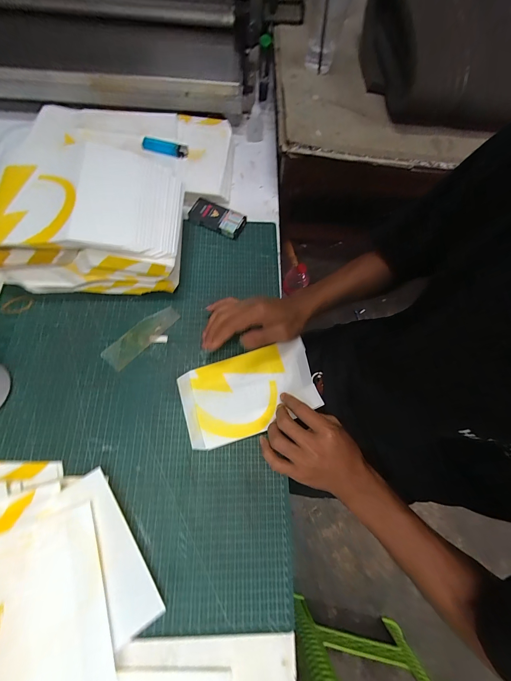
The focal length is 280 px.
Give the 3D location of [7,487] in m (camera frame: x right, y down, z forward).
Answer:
(-0.303, 0.179, 0.341)

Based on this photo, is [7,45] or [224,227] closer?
[224,227]

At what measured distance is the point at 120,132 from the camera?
0.533m

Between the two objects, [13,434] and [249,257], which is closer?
[13,434]

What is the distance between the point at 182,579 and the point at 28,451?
0.256m

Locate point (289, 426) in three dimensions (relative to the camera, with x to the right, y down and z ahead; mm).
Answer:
(40, 101, 328)

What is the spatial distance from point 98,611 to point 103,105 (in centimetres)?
84.6

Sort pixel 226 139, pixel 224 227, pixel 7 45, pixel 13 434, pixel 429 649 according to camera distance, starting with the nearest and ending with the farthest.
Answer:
1. pixel 13 434
2. pixel 224 227
3. pixel 226 139
4. pixel 7 45
5. pixel 429 649

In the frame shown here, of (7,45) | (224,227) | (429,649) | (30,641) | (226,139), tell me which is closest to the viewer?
(30,641)

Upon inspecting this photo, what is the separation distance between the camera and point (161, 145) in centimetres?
51.4

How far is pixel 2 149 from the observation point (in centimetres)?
66.6

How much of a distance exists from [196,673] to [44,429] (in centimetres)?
33.7

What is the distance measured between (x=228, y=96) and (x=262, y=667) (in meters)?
0.867

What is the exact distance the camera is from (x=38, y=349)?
0.419m

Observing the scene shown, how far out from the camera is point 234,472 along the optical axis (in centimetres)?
37.3

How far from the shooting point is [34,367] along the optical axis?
40.7 centimetres

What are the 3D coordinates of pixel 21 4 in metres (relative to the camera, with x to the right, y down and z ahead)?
(-0.468, -0.672, 0.556)

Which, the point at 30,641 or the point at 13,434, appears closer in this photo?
the point at 30,641

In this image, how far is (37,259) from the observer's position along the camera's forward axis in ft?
1.229

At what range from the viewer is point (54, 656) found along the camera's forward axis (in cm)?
28.7

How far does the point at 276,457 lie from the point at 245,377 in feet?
0.386

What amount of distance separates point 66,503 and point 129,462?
0.077 m

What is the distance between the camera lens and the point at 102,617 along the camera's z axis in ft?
0.996
